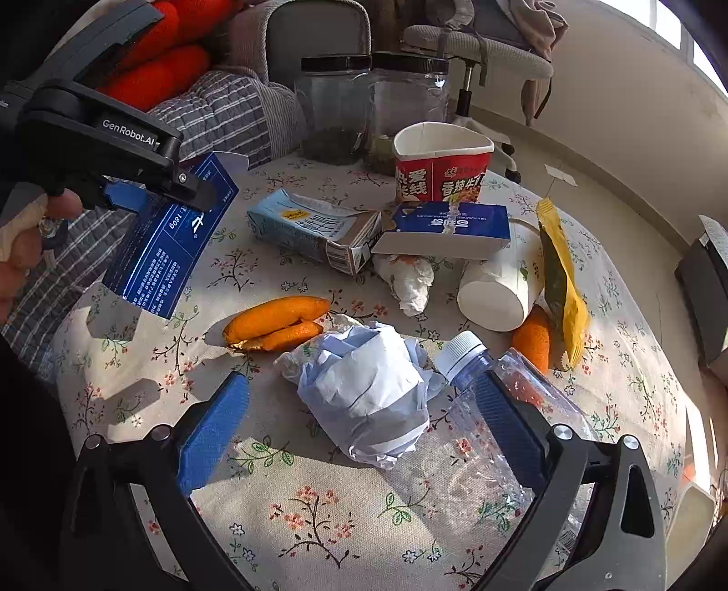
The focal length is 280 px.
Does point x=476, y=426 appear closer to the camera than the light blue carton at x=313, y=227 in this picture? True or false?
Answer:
true
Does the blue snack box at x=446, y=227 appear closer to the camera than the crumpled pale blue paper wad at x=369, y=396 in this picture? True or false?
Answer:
false
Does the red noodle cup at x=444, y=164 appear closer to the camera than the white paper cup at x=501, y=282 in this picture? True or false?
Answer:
false
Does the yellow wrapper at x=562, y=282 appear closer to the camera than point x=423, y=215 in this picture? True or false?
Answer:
true
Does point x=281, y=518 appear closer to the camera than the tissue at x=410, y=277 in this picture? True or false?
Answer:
true
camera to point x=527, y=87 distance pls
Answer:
Roughly 0.728 m.
